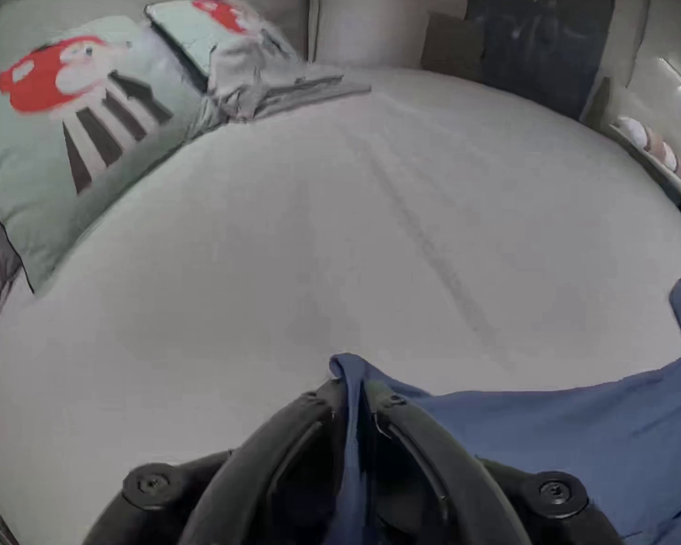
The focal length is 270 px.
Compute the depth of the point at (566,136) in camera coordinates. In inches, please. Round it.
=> 20 in
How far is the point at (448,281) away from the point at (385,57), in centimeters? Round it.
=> 253 cm
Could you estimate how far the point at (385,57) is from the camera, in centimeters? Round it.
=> 183 cm
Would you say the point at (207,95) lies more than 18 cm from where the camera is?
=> yes
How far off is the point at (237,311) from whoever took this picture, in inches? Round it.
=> 7 in
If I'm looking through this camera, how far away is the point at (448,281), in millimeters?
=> 195 mm
